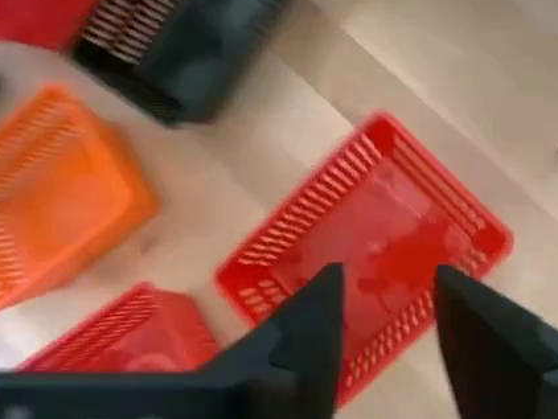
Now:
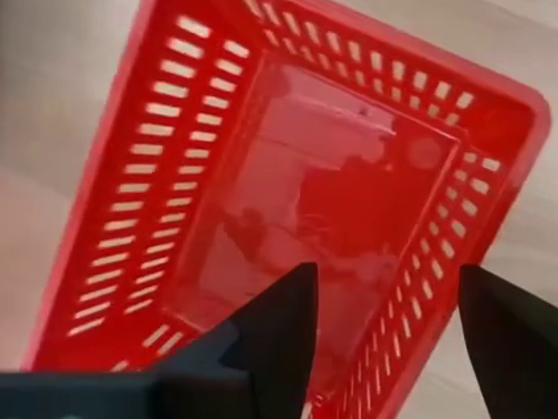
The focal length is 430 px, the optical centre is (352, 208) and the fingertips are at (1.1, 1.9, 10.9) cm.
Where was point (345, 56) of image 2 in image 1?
[429, 178]
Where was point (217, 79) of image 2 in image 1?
[362, 164]
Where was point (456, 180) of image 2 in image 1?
[463, 260]
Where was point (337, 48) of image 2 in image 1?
[427, 173]
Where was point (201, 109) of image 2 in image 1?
[349, 176]
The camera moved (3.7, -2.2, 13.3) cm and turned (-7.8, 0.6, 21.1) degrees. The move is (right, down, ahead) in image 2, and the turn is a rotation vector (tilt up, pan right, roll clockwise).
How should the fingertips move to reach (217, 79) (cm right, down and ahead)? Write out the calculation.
Same point in image 1: (362, 164)
Lens distortion: small
With the camera's turn undone = (362, 164) rotated by (7.8, -0.6, -21.1) degrees = (330, 105)
Shift in x = 330 − 217 = 113 px
Pixels from centre = 330 − 352 = -22 px
Depth = (focal length × move right − pixels from centre × move ahead) ÷ shift = (430 × 3.7 − (-22) × 13.3) ÷ 113 = (1591 − (-292.6)) ÷ 113 = 1883.6 ÷ 113 = 16.7 cm
Right of the camera = (x − centre x) × depth ÷ focal length = (217 − 352) × 16.7 ÷ 430 = -5.2 cm
Down from the camera = (y − centre y) × depth ÷ focal length = (79 − 208) × 16.7 ÷ 430 = -5.0 cm
Offset = (right, down, depth) − fingertips = (-5.2, -5.0, 16.7) − (1.1, 1.9, 10.9) = (-6.3, -6.9, 5.8) cm
Is that point where the fingertips would close? no
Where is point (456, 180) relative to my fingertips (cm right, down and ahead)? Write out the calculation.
Same point in image 1: (463, 260)
Lens distortion: small
With the camera's turn undone = (463, 260) rotated by (7.8, -0.6, -21.1) degrees = (459, 160)
Shift in y = 160 − 180 = -20 px
Pixels from centre = 160 − 208 = -48 px
Depth = (focal length × move down − pixels from centre × move ahead) ÷ shift = (430 × (-2.2) − (-48) × 13.3) ÷ (-20) = (-946 − (-638.4)) ÷ (-20) = -307.6 ÷ (-20) = 15.4 cm
Right of the camera = (x − centre x) × depth ÷ focal length = (456 − 352) × 15.4 ÷ 430 = 3.7 cm
Down from the camera = (y − centre y) × depth ÷ focal length = (180 − 208) × 15.4 ÷ 430 = -1.0 cm
Offset = (right, down, depth) − fingertips = (3.7, -1.0, 15.4) − (1.1, 1.9, 10.9) = (2.6, -2.9, 4.5) cm
Is that point where the fingertips would close? no
